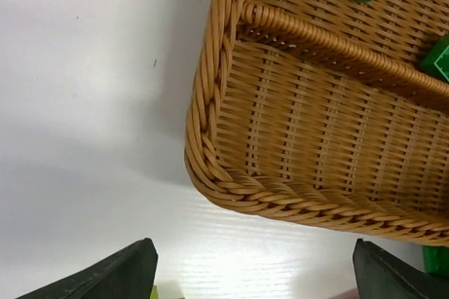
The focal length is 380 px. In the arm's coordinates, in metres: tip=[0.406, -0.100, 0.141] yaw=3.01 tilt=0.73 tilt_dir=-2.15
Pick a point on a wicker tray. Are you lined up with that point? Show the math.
Wicker tray: pixel (319, 127)
Where the gripper would land if it went straight down: (192, 189)
Offset right in the picture ≈ 0.093 m
Offset up in the picture ≈ 0.042 m
Picture right, in the arm's axes = (cos(yaw), sin(yaw)) = (cos(3.01), sin(3.01)) = (-0.991, 0.131)
Picture up, in the arm's axes = (-sin(yaw), cos(yaw)) = (-0.131, -0.991)
Move = offset right × picture right + offset up × picture up = 0.093 × (-0.991, 0.131) + 0.042 × (-0.131, -0.991) = (-0.098, -0.029) m
New position = tip + move = (0.406, -0.100) + (-0.098, -0.029) = (0.308, -0.129) m
Length of the move = √((-0.098)² + (-0.029)²) = 0.102 m
Lined up (within 0.02 m)? 0.102 ≥ 0.02, so no
